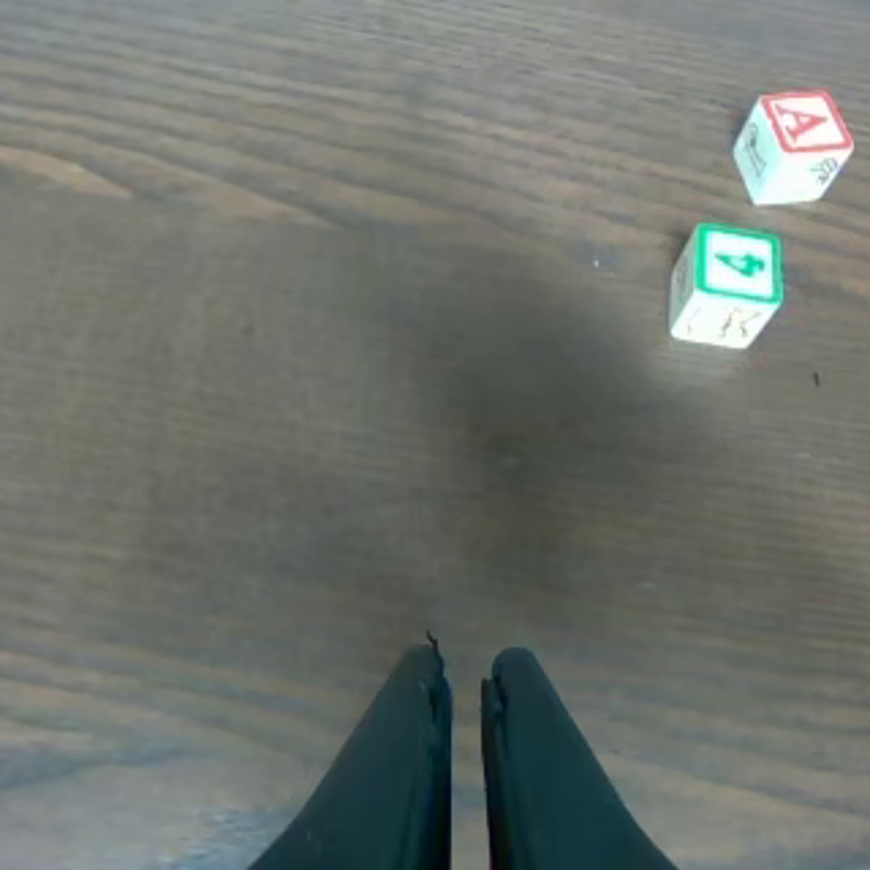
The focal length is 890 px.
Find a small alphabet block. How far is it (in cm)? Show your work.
Pixel: (724, 286)
Edge pixels: (718, 343), (736, 230)
Size in the image = sqrt((736 - 718)^2 + (343 - 230)^2) = 114 px
Physical size: about 4.0 cm
Depth = focal length * physical size / size in the image = 890 * 4.0 / 114 = 31.2 cm
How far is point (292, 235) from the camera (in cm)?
32.4
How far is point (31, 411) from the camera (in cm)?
28.4
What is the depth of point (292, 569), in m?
0.269
